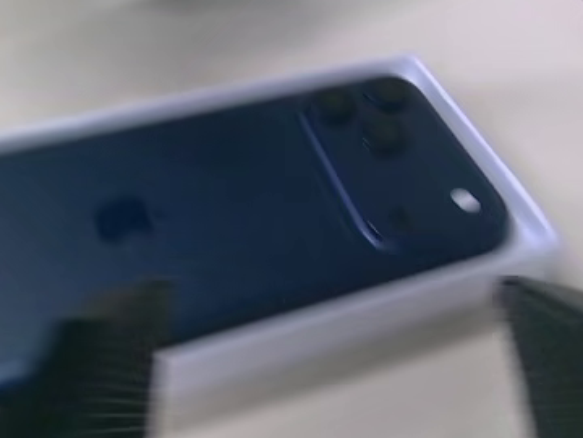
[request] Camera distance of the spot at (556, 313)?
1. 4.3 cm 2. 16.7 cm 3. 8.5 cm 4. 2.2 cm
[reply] 3
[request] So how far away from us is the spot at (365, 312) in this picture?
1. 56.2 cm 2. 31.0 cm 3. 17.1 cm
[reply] 3
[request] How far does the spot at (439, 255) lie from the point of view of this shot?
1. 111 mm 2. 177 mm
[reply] 2
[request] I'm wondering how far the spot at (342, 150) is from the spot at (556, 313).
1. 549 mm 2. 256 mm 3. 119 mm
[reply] 3
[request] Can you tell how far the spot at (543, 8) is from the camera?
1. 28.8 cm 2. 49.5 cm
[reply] 1
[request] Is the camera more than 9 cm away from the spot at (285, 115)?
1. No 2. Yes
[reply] 2
